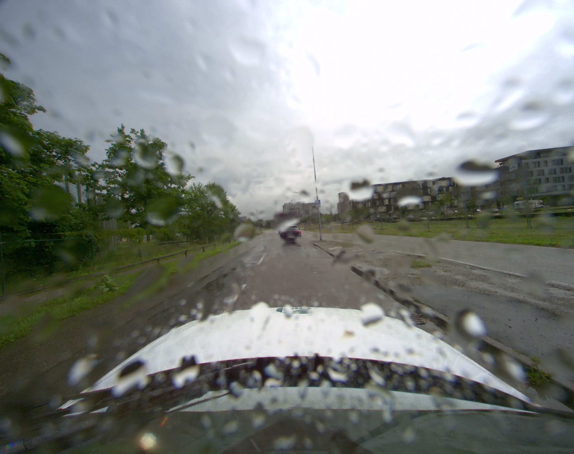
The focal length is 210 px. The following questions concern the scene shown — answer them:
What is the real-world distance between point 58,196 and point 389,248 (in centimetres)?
1649

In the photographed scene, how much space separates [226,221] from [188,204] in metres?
19.1

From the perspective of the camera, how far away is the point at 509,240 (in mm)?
7818

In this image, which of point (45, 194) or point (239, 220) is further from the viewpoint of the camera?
point (239, 220)

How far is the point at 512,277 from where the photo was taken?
14.7 feet

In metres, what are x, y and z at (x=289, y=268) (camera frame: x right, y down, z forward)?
(-0.04, 1.45, 7.39)

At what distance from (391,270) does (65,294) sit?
8.74m

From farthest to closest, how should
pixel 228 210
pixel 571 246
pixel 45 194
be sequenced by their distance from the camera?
pixel 228 210 → pixel 45 194 → pixel 571 246

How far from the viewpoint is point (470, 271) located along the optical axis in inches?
203

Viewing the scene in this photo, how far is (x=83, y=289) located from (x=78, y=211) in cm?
795

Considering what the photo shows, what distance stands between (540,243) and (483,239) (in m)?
2.02

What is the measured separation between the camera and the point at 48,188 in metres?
9.03

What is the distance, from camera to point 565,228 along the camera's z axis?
10.1 metres

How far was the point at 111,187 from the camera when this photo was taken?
15.7m

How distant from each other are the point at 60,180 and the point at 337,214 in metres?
16.7

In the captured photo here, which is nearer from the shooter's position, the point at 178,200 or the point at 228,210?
the point at 178,200

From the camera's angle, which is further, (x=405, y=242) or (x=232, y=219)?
(x=232, y=219)

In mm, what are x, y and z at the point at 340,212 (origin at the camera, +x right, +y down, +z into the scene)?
(4191, -1147, 18275)

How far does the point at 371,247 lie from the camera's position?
432 inches

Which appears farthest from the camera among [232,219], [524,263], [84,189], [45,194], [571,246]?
[232,219]

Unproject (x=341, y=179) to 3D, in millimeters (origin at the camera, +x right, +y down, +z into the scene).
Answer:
(4191, -3802, 17997)

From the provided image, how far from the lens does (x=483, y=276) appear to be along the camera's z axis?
4630mm

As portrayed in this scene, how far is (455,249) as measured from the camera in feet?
25.2
